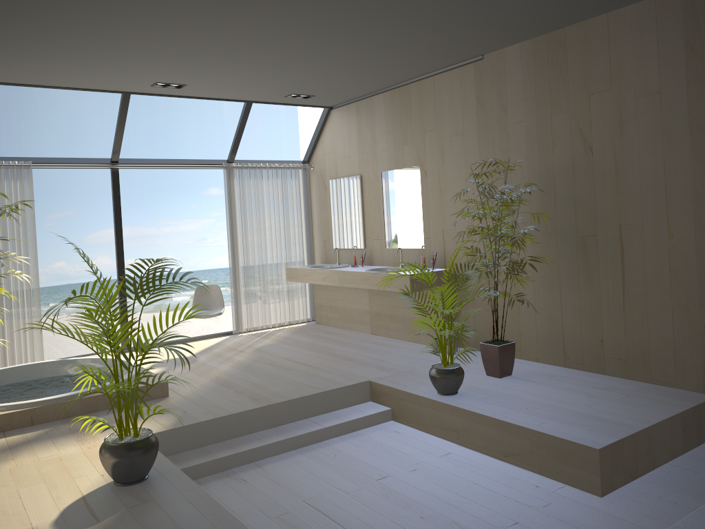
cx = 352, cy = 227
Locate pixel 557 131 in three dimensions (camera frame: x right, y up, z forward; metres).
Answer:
(1.67, 0.79, 4.98)

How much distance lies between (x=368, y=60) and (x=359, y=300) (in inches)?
113

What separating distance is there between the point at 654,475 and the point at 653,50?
282 cm

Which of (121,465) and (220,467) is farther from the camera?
(220,467)

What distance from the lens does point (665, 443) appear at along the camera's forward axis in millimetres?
3683

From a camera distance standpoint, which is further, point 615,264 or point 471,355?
point 471,355

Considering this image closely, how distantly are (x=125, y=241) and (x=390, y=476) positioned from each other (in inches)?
567

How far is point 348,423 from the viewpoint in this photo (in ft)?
14.8

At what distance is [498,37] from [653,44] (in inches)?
47.8

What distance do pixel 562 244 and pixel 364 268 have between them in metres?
2.45

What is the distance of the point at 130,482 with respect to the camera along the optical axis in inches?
125

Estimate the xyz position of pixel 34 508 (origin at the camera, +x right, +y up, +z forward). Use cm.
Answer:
(-155, -136, 296)

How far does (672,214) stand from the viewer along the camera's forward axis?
4250 mm

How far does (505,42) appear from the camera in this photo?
520 centimetres

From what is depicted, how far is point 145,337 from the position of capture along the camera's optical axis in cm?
326

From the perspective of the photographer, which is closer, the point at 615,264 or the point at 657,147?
the point at 657,147

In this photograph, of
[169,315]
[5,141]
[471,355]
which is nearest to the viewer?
[471,355]

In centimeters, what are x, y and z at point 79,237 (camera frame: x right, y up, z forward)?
(-718, -25, 1604)

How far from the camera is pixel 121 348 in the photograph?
3133 mm

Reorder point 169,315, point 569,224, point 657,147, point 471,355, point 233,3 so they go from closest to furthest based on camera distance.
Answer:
point 233,3, point 657,147, point 569,224, point 471,355, point 169,315

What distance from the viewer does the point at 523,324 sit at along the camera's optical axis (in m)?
5.36

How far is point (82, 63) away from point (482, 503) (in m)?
4.50

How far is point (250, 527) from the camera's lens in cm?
319
